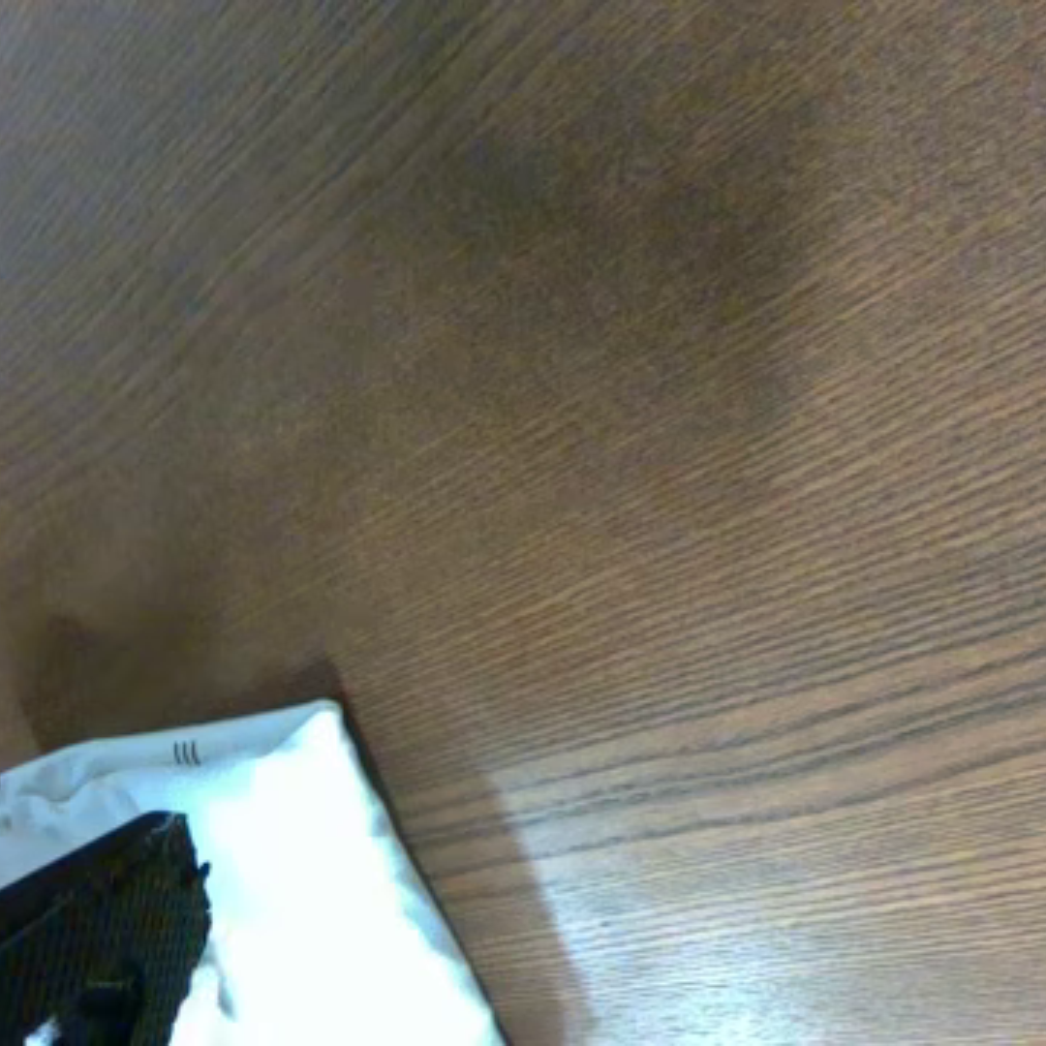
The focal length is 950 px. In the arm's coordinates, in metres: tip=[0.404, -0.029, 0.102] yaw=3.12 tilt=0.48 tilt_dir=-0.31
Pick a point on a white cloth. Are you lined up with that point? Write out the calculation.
White cloth: pixel (332, 969)
Spot straight below the gripper: (890, 548)
Error right in the picture ≈ -0.149 m
Error up in the picture ≈ -0.149 m
Picture right, in the arm's axes = (cos(yaw), sin(yaw)) = (cos(3.12), sin(3.12)) = (-1.000, 0.022)
Picture up, in the arm's axes = (-sin(yaw), cos(yaw)) = (-0.022, -1.000)
Move = error right × picture right + error up × picture up = -0.149 × (-1.000, 0.022) + (-0.149) × (-0.022, -1.000) = (0.152, 0.146) m
Goal = tip + move = (0.404, -0.029) + (0.152, 0.146) = (0.556, 0.117) m
Length of the move = √(0.152² + 0.146²) = 0.211 m
Lined up (within 0.02 m)? 0.211 ≥ 0.02, so no
